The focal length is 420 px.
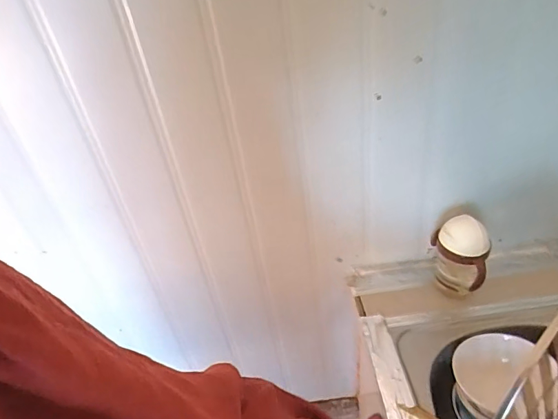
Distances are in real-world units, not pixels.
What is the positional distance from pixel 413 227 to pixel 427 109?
0.728ft

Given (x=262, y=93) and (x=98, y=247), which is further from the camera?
(x=98, y=247)

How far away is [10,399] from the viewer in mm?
155

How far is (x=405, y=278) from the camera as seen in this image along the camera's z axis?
77.7 centimetres

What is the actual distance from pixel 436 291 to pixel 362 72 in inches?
16.14

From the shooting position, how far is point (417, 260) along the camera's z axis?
0.794 m

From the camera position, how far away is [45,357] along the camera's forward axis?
0.154 metres

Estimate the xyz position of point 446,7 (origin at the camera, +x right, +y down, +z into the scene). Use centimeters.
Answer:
(21.2, -25.5, 53.0)

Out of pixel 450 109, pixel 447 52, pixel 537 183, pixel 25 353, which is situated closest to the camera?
pixel 25 353

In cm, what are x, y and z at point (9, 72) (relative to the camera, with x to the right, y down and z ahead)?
(-34.4, -17.5, 53.4)

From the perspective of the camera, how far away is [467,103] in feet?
2.035

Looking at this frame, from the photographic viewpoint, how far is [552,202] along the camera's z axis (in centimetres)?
72.5

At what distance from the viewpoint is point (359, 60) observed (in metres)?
0.565

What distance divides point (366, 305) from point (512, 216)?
0.303 meters

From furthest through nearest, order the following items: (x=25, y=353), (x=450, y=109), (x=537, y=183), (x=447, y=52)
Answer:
(x=537, y=183), (x=450, y=109), (x=447, y=52), (x=25, y=353)

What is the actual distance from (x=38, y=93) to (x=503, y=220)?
0.760 metres

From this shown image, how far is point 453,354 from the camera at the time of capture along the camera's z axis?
620mm

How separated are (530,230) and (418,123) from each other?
0.328 m

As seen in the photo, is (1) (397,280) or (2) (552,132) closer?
(2) (552,132)

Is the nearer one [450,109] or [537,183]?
[450,109]

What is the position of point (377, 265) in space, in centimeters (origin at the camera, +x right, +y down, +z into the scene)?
(18.6, 10.6, 79.1)

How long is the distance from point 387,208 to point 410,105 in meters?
0.193

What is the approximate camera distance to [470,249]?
64.3cm
